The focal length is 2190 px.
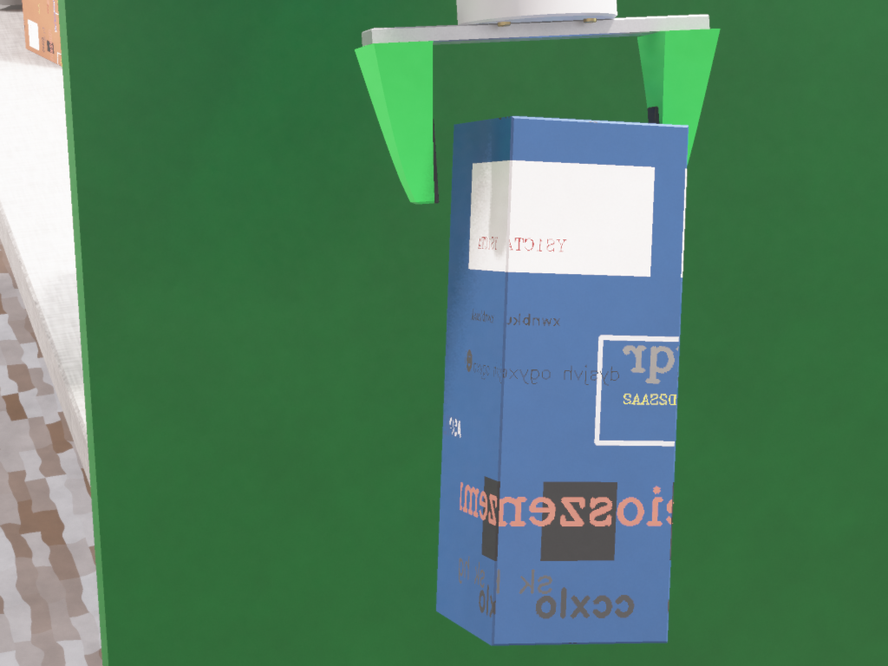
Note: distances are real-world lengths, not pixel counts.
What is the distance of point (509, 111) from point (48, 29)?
26.01 inches

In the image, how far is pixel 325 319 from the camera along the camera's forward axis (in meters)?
1.055

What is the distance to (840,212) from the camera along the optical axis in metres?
1.125

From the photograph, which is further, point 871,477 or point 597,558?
point 871,477

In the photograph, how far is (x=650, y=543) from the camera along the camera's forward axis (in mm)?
815

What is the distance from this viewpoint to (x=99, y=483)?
3.464ft

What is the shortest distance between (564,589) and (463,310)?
0.116 metres

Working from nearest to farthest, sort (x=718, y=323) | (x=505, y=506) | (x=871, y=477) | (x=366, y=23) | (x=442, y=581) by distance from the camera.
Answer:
(x=505, y=506) < (x=442, y=581) < (x=366, y=23) < (x=718, y=323) < (x=871, y=477)

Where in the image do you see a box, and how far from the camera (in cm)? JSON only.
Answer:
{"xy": [561, 380], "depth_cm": 80.2}

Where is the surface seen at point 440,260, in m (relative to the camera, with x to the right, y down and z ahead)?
(-0.002, -0.035, 1.060)

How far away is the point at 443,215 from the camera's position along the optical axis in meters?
1.049

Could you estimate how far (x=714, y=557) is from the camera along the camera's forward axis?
1.205m

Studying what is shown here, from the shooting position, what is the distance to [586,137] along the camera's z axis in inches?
31.50

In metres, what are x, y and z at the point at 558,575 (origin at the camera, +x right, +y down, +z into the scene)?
(0.042, 0.089, 0.806)

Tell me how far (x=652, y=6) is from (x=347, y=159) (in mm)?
162

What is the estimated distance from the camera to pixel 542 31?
2.707ft

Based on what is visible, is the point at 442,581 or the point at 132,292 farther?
the point at 132,292

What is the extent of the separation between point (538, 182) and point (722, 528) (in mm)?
449
